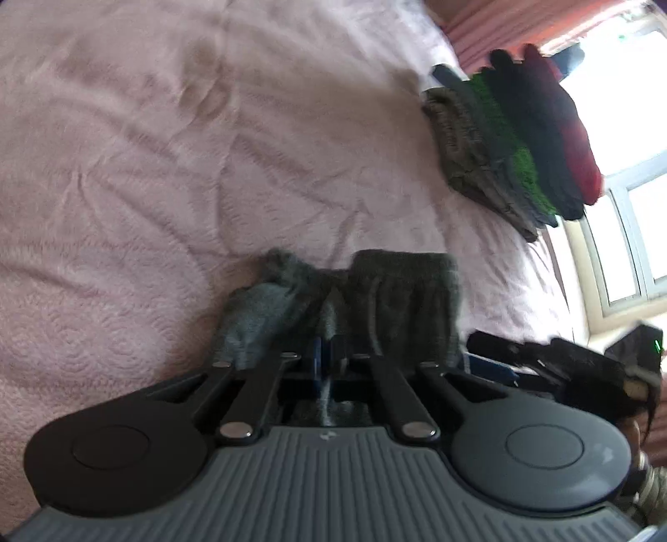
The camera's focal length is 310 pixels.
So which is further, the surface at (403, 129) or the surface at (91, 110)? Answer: the surface at (403, 129)
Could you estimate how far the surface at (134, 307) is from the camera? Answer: 133 mm
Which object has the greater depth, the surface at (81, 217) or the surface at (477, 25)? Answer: the surface at (477, 25)
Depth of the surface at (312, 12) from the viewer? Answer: 335 mm
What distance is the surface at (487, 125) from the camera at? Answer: 366 mm
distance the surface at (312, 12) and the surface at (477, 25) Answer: 1378 mm
